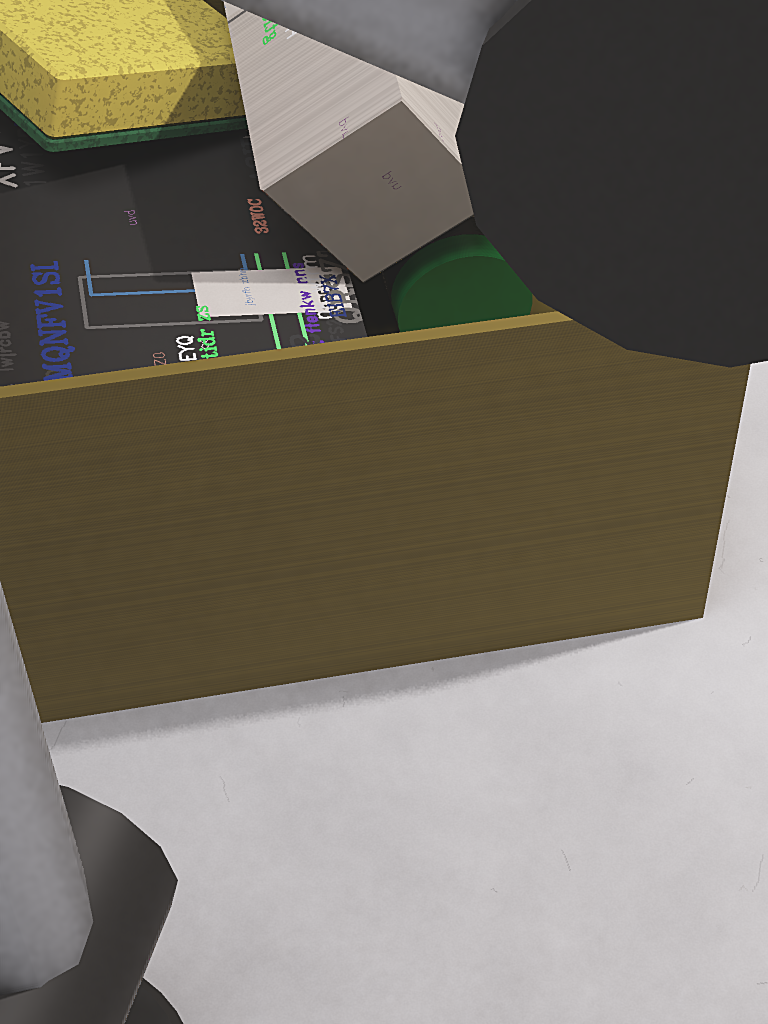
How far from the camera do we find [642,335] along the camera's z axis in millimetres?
307

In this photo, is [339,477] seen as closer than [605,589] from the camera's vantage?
Yes

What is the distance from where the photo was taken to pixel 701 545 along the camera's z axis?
735mm

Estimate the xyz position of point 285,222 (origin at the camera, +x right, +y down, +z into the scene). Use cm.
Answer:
(-4.3, -12.7, 84.2)

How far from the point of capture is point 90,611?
69.3cm

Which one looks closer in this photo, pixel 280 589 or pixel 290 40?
pixel 280 589

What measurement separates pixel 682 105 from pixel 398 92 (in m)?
0.483

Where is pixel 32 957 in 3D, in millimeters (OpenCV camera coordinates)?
(-91, 115, 496)

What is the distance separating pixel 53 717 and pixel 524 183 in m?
0.483

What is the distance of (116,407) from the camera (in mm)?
623

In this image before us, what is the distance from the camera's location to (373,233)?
795mm

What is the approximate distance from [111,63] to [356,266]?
0.135 m

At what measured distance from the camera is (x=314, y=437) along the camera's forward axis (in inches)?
25.63

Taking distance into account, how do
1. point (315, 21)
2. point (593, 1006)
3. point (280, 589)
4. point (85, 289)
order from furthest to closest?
point (85, 289)
point (280, 589)
point (593, 1006)
point (315, 21)

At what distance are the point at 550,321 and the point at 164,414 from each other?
13.1cm

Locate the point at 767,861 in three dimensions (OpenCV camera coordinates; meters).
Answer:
(0.138, 0.126, 0.691)

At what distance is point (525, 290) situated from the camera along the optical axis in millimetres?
843

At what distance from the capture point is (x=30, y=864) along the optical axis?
0.475m

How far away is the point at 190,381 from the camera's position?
0.621 meters

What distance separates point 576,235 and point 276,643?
44.7 cm

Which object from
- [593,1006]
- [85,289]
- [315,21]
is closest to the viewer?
[315,21]

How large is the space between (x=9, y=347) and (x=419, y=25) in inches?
20.06
